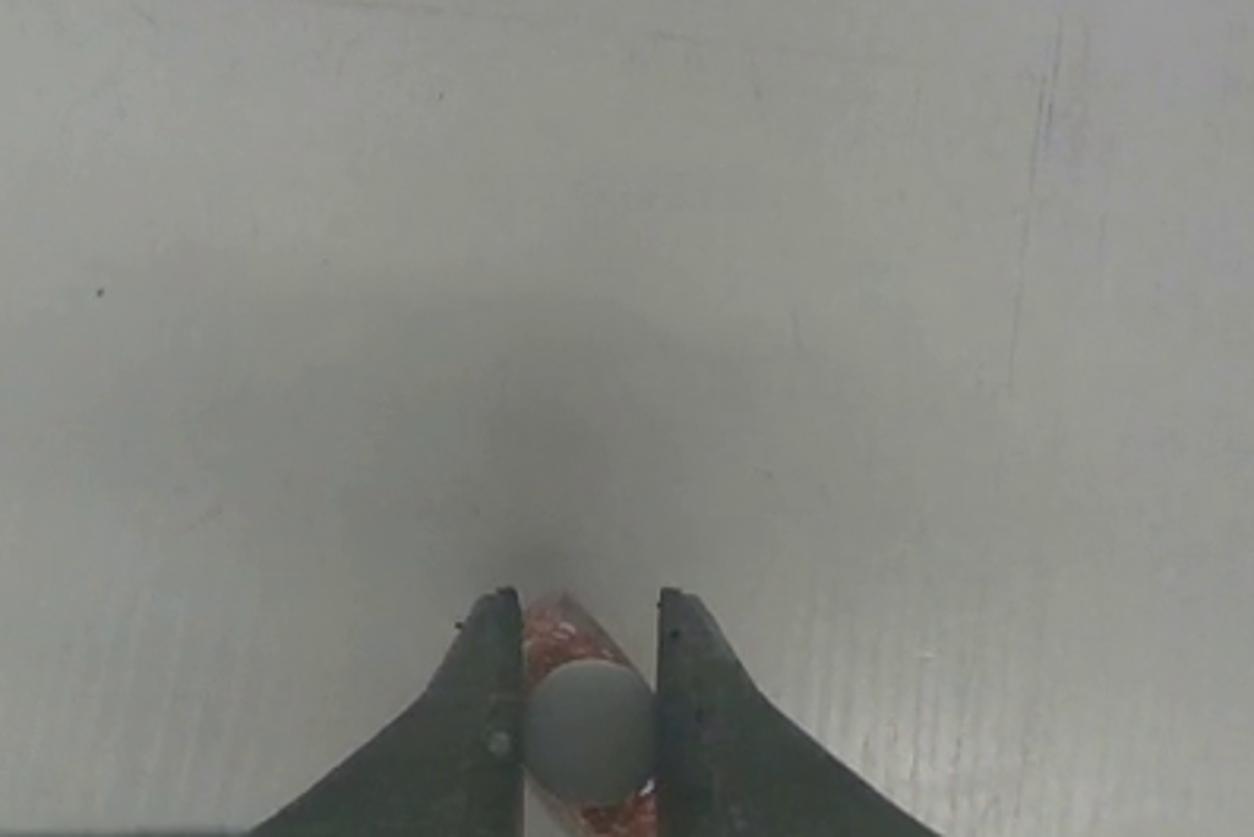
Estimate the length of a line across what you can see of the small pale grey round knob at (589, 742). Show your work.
Physical span ~ 1.4 cm
Endpoints: (589, 661), (589, 803)
Apparent span = 803 - 661 = 142 px
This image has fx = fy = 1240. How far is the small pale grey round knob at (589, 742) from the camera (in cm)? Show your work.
Depth = focal length * physical span / apparent span = 1240 * 1.4 / 142 = 12.2 cm
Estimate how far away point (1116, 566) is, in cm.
19.6
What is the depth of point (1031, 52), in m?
0.208
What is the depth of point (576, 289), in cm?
20.5
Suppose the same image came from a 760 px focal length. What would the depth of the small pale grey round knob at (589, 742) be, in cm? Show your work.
Depth = focal length * physical span / apparent span = 760 * 1.4 / 142 = 7.5 cm
